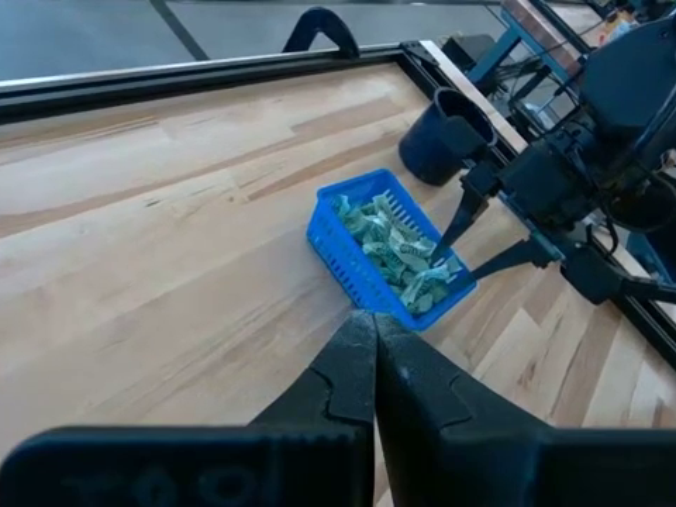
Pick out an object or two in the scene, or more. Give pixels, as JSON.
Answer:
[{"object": "black mug", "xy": [442, 134]}]

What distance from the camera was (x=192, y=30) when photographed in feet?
6.473

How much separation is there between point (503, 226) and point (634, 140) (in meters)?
0.377

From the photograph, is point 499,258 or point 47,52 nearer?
point 499,258

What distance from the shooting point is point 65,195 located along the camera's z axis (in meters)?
0.341

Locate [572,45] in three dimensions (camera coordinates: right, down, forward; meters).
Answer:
(0.946, -0.837, 1.838)

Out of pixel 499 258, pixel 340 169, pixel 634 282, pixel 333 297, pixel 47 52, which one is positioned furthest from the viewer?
pixel 47 52

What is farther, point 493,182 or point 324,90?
point 324,90

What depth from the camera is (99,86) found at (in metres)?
0.394

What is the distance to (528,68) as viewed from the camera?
7.913 ft

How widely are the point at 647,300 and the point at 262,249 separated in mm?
696

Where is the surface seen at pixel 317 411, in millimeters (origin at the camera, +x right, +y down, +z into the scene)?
(-3, 21, 61)

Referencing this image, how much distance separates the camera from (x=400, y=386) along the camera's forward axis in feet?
0.251

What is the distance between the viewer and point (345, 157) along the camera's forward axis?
53.7 centimetres

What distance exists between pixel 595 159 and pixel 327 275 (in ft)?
0.769

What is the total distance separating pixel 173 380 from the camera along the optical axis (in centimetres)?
30.8

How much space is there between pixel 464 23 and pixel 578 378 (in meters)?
3.907

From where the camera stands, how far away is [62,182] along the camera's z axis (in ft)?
1.134
